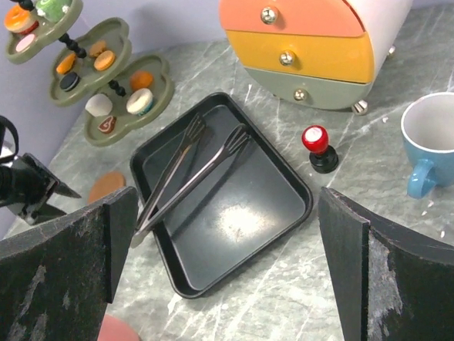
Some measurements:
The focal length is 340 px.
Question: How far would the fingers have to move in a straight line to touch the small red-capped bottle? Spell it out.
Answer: Thirty-six centimetres

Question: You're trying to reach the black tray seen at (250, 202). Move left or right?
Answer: Right

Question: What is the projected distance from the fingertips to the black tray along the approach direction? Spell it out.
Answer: Twenty centimetres

